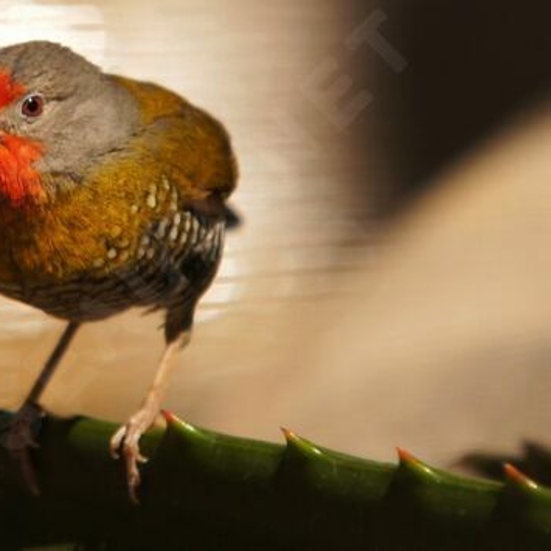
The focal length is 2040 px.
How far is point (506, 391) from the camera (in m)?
0.47
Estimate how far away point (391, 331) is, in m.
0.51
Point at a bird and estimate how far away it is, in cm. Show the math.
Position in the image: (86, 208)
Opposite edges: (33, 44), (135, 500)
Size in pixels = sqrt((135 - 33)^2 + (500 - 44)^2) = 467 px
True size: about 8.0 cm
Depth = focal length * true size / size in pixels = 2040 * 8.0 / 467 = 34.9 cm
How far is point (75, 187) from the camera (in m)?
0.35
